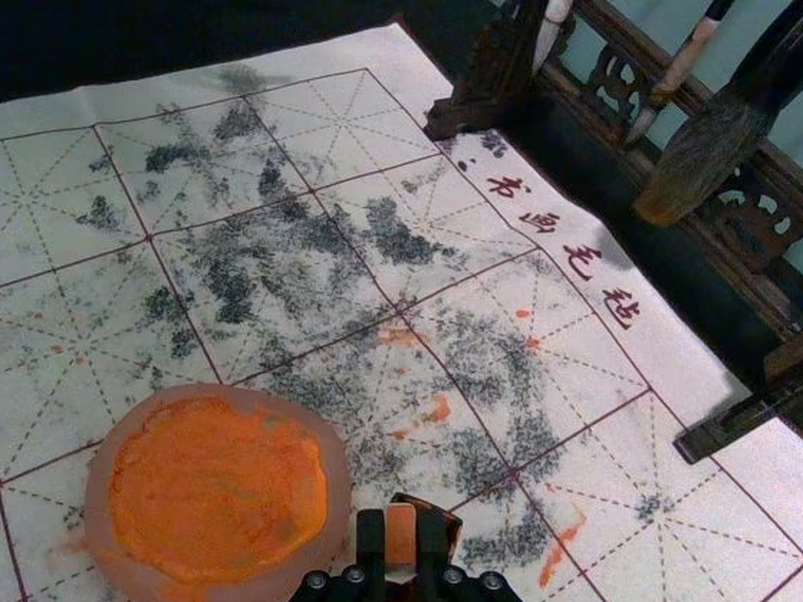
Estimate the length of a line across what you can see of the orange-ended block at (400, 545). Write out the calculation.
Actual size ≈ 1.7 cm
Endpoints: (400, 503), (400, 569)
Apparent size = 569 - 503 = 66 px
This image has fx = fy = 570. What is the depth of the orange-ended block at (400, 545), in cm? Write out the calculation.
Distance = focal length · actual size / apparent size = 570 · 1.7 / 66 = 14.7 cm
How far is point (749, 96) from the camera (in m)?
0.222
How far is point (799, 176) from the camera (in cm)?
23.8
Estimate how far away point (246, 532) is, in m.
0.209
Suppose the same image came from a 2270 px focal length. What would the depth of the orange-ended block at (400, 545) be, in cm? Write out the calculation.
Distance = focal length · actual size / apparent size = 2270 · 1.7 / 66 = 58.5 cm
